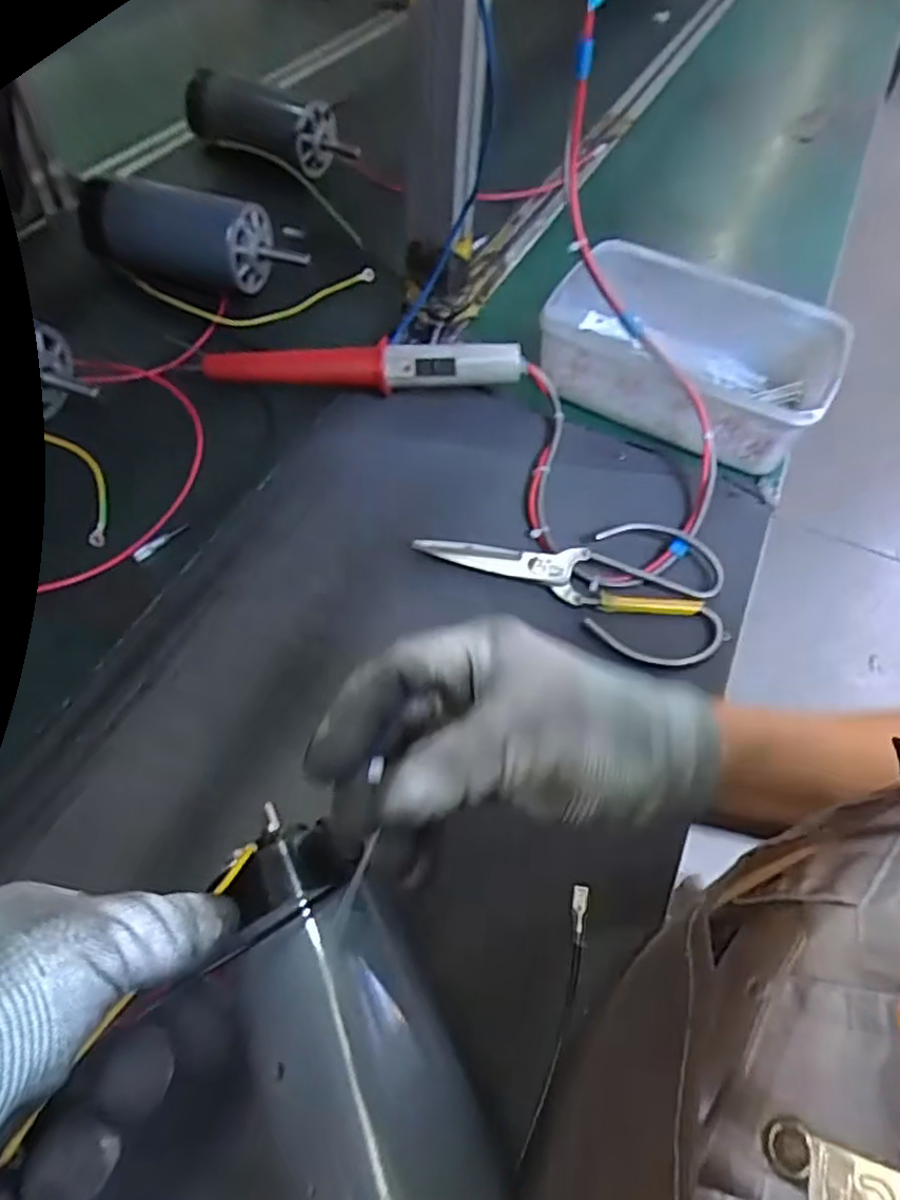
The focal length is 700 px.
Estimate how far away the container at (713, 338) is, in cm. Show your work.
Endpoints: (544, 304), (831, 404)
Actual size ≈ 24.6 cm
Apparent size = √((831 − 544)² + (404 − 304)²) = 304 px
Distance from the camera = focal length × actual size ÷ apparent size = 700 × 24.6 ÷ 304 = 56.6 cm
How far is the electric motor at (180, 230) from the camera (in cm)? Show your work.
Endpoints: (78, 216), (309, 264)
Actual size ≈ 21.7 cm
Apparent size = √((309 − 78)² + (264 − 216)²) = 236 px
Distance from the camera = focal length × actual size ÷ apparent size = 700 × 21.7 ÷ 236 = 64.4 cm
